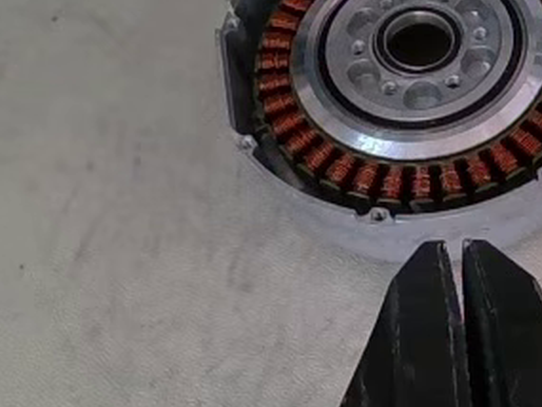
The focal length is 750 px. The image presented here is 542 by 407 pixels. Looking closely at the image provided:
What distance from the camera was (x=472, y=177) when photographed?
0.475ft

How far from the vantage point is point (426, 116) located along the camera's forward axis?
0.151 m

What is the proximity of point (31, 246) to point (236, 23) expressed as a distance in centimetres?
7.6

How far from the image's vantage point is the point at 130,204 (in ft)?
0.631

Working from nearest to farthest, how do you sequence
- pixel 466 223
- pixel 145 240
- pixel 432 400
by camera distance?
pixel 432 400 → pixel 466 223 → pixel 145 240

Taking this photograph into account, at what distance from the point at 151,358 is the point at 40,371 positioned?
0.026m

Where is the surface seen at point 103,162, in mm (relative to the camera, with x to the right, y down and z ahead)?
(-42, -11, 198)

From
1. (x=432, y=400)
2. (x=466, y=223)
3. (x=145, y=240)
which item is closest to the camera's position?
(x=432, y=400)

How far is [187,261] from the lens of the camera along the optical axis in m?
0.184

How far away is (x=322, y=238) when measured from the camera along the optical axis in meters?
0.170

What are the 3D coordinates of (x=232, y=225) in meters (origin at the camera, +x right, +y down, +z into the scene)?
(-0.009, 0.005, 0.185)

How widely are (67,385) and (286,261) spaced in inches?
2.20

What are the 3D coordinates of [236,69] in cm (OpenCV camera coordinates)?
(-0.7, -3.0, 16.7)

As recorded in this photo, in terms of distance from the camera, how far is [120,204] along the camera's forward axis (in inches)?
7.60

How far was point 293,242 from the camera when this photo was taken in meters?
0.180

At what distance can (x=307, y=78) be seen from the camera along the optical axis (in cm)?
16.3

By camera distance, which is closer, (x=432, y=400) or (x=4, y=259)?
(x=432, y=400)

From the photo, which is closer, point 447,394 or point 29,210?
point 447,394

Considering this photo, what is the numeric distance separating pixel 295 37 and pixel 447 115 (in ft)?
0.134

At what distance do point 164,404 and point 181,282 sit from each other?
0.028 metres

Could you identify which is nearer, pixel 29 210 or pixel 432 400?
pixel 432 400

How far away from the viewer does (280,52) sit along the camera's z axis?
0.171 metres

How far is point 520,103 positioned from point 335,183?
41mm
